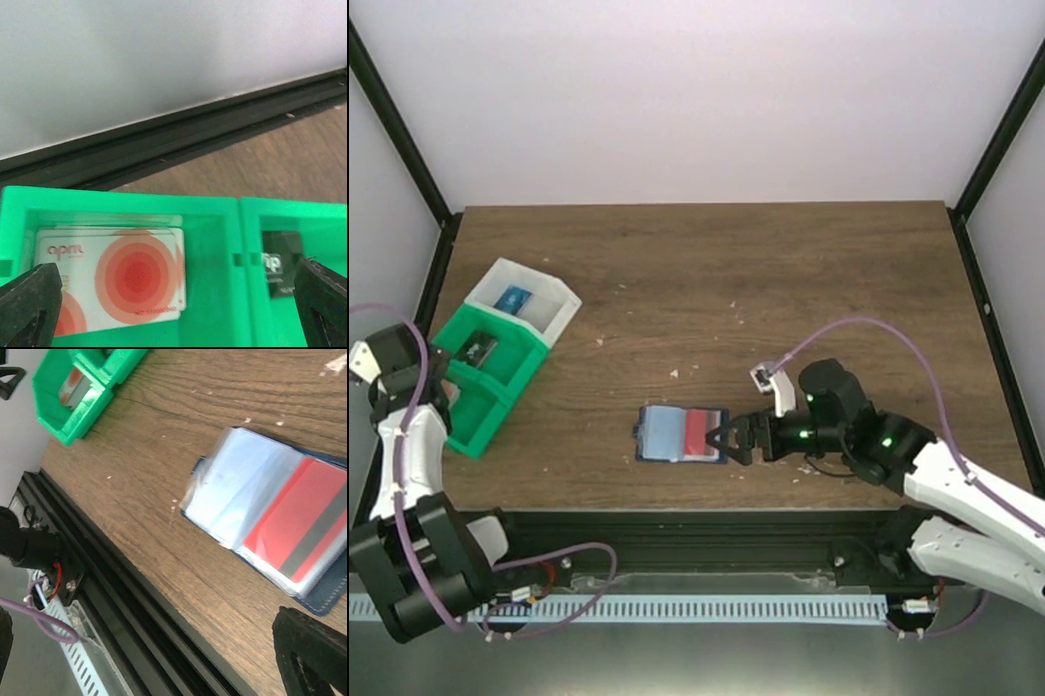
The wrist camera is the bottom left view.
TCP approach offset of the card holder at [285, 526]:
4.9 in
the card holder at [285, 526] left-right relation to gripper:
right
